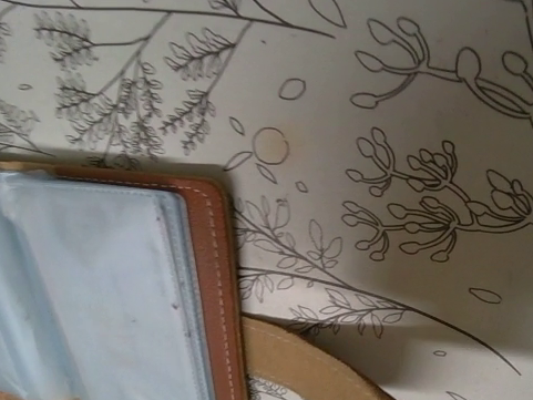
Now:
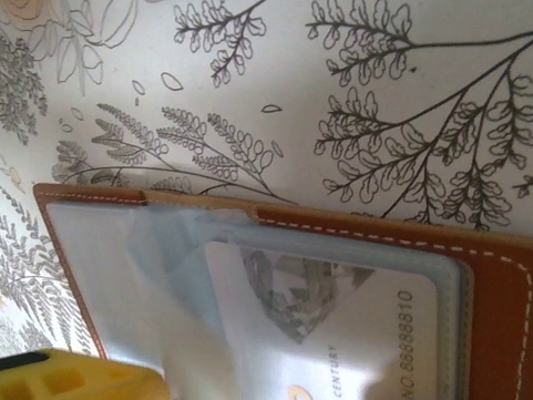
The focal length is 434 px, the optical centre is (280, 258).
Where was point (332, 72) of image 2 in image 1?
[55, 61]
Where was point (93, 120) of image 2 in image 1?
out of view
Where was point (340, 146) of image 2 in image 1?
[70, 111]
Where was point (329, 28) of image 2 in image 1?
[47, 32]
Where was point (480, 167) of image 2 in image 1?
[142, 118]
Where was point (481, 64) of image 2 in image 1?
[126, 56]
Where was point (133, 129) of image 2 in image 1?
out of view
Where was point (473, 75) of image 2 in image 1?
[125, 62]
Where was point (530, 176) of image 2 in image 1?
[164, 121]
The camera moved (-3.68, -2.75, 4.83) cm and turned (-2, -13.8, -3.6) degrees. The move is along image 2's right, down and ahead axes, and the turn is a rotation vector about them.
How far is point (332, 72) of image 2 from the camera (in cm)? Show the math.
Same point in image 1: (55, 61)
Lens distortion: small
Corrected for the turn = (55, 61) rotated by (2, 13.8, 3.6) degrees = (184, 50)
Parallax in x = 184 - 332 = -148 px
Pixels from centre = 184 - 280 = -96 px
Depth = (focal length · move right - pixels from centre · move ahead) / parallax = (434 · (-3.68) - (-96) · 4.83) / (-148) = (-1597.12 - (-463.68)) / (-148) = -1133.44 / (-148) = 7.7 cm
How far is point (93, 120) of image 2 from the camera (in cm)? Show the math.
Same point in image 1: out of view, so can't triangulate
Depth ≈ 12.7 cm
